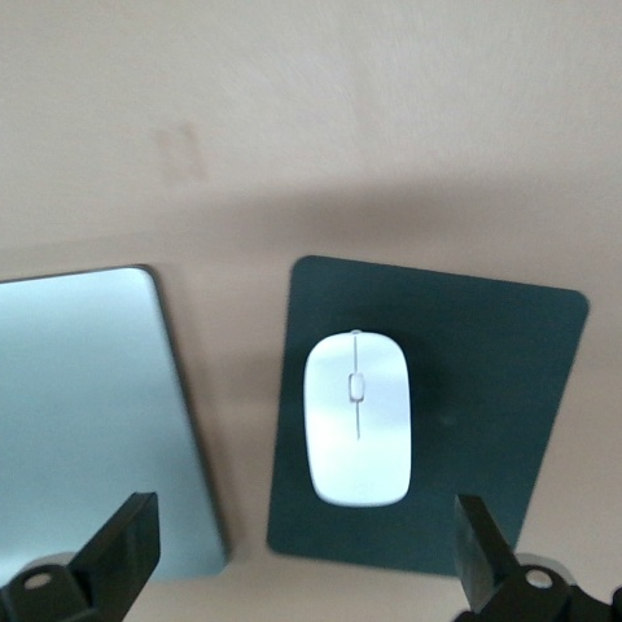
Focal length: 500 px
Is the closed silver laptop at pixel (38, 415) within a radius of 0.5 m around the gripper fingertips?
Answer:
Yep.
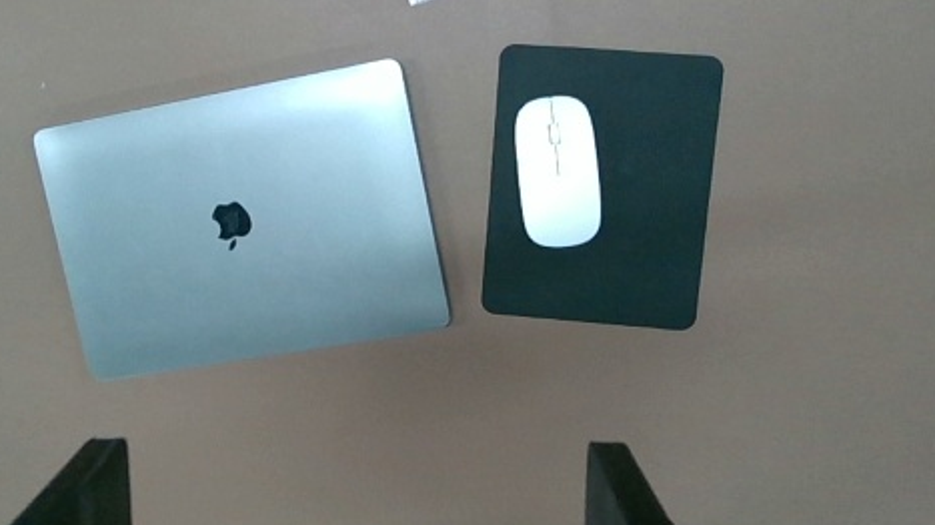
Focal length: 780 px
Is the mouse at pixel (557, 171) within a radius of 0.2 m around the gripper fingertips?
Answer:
Nope.
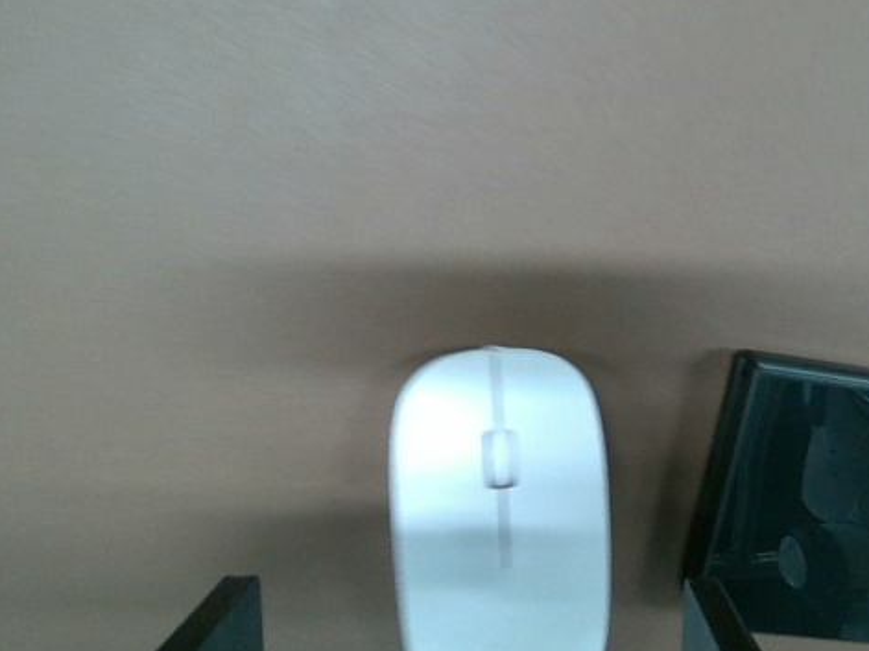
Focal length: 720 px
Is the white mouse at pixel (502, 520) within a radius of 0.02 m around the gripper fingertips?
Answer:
Nope.
